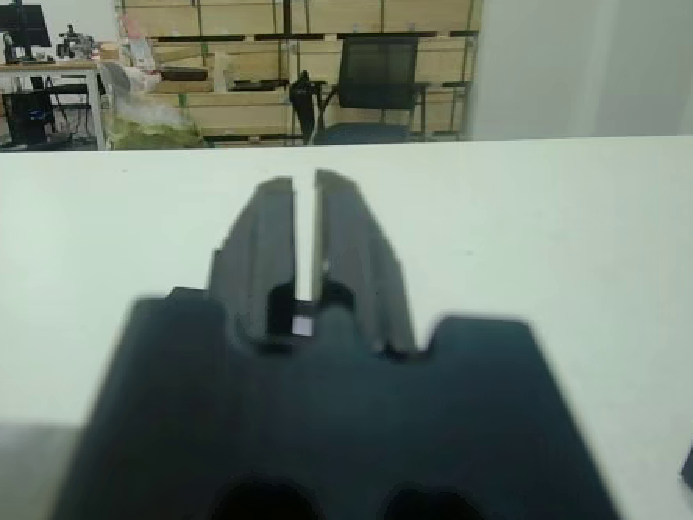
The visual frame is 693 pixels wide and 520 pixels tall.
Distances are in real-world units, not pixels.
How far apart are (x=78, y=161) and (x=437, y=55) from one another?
2.344m

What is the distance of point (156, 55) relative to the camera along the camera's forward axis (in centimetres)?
257.5

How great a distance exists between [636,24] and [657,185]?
239.5 centimetres

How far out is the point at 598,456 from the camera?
0.184m

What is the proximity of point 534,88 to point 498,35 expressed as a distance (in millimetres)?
341

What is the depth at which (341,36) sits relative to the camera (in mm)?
2396

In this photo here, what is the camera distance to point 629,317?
27.0cm

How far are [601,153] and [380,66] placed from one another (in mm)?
1904

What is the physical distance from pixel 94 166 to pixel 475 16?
243.6cm

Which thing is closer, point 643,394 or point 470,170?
point 643,394

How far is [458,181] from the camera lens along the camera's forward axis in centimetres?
49.8

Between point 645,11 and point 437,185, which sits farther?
point 645,11

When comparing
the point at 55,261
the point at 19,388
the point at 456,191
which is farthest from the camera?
the point at 456,191

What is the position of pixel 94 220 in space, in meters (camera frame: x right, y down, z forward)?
(-0.224, -0.034, 0.389)

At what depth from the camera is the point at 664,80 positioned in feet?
8.014

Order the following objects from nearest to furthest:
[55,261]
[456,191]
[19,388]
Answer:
[19,388] → [55,261] → [456,191]

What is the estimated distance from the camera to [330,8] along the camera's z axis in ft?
7.557

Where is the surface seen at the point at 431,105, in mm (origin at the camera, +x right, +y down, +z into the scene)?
(485, -885, 2630)

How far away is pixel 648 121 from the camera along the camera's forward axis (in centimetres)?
253.4

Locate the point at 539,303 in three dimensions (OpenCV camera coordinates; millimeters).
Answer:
(110, 24, 280)

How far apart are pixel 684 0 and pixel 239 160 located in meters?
2.698

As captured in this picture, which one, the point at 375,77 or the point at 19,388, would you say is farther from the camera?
the point at 375,77

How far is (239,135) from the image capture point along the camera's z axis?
101.27 inches
